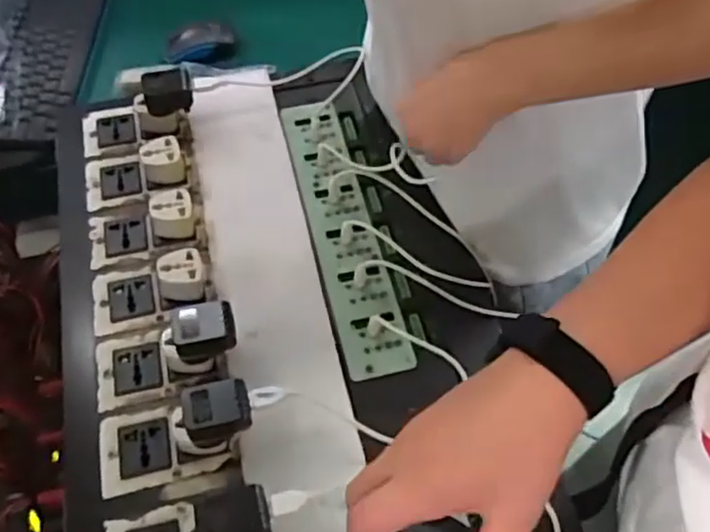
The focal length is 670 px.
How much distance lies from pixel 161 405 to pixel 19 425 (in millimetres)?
159

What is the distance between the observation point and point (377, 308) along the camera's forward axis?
2.028 ft

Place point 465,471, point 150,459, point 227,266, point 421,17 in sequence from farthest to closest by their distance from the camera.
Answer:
point 227,266, point 150,459, point 421,17, point 465,471

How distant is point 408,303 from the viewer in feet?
2.07

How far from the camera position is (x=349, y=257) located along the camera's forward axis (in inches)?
25.64

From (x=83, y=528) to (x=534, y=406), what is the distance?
0.37m

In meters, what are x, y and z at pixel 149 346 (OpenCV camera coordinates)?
(-0.181, 0.070, 0.591)

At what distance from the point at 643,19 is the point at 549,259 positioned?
29.6 centimetres

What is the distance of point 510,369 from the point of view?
0.36m

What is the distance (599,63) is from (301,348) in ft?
1.07

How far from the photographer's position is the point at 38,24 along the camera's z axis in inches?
34.11

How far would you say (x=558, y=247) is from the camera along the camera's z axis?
635mm

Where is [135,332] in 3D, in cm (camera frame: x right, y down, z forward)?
(-19.4, 5.9, 59.6)

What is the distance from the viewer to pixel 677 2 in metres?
0.37

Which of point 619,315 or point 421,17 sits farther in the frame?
point 421,17

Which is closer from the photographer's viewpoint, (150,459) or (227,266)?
(150,459)

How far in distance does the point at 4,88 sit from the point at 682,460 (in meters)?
0.81

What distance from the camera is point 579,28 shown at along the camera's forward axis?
402 mm

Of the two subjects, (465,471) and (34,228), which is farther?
(34,228)

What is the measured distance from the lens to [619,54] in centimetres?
39.5

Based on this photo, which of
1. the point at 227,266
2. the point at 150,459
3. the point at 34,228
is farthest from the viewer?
the point at 34,228

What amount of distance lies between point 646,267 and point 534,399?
100 millimetres

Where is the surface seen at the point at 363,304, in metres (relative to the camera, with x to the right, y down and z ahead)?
(0.007, 0.035, 0.622)
